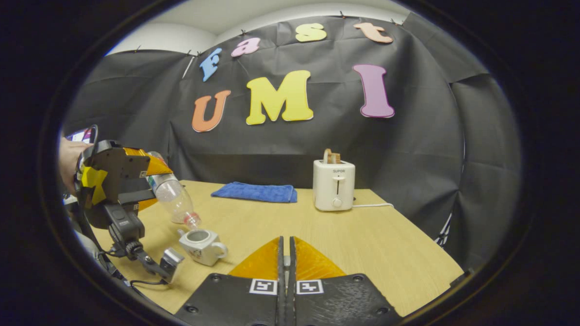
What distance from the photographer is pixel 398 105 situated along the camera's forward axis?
1.797 feet

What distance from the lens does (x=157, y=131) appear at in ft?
3.228

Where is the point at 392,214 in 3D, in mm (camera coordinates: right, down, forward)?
(335, 175, 414)

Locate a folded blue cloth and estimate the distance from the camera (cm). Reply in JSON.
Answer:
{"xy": [254, 191], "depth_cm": 65.9}

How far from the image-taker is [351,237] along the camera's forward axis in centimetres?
30.8

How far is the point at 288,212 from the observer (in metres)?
0.482

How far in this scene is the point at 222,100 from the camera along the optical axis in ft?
2.980

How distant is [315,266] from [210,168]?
1.010 meters

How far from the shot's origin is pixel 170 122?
1.069 meters

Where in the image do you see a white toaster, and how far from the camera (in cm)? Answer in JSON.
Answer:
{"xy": [334, 186], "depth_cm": 46.5}

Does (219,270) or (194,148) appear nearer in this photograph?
(219,270)

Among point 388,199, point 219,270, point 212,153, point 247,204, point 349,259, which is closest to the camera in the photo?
point 219,270

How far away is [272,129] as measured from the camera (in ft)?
2.589

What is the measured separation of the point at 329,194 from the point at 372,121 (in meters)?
0.421

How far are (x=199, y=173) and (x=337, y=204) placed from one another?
0.950 meters

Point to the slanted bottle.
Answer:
(175, 201)

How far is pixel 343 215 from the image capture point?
443mm

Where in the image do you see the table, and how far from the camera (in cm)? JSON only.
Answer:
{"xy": [365, 239], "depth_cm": 29.3}

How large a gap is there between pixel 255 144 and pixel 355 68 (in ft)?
2.193

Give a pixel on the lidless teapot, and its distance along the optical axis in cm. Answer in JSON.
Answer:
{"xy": [200, 242], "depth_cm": 19.3}

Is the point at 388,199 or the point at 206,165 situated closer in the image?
the point at 388,199

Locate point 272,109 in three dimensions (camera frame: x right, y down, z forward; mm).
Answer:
(-89, -312, 778)
